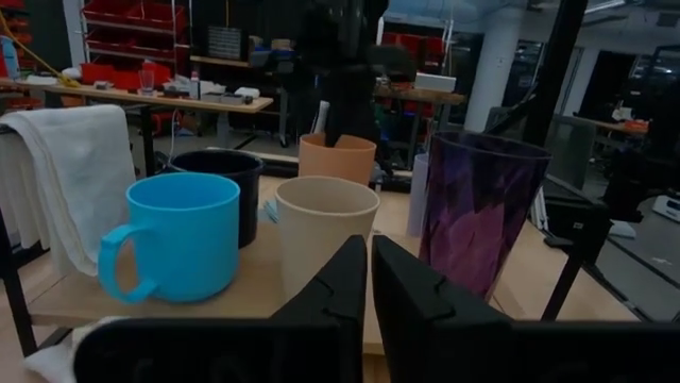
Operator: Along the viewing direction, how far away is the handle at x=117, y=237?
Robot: Depth: 23.1 cm.
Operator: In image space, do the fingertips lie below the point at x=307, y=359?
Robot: No.
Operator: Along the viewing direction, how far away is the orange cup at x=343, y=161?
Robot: Depth: 33.2 cm.
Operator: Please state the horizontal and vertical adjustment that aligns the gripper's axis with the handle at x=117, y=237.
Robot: It's 16.3 cm left and 5.1 cm down.
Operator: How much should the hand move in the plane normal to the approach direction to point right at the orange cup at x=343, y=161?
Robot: You'd move 0.9 cm left and 2.8 cm down.
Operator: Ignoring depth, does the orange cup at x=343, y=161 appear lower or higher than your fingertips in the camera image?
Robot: The orange cup at x=343, y=161 is higher in the camera image.
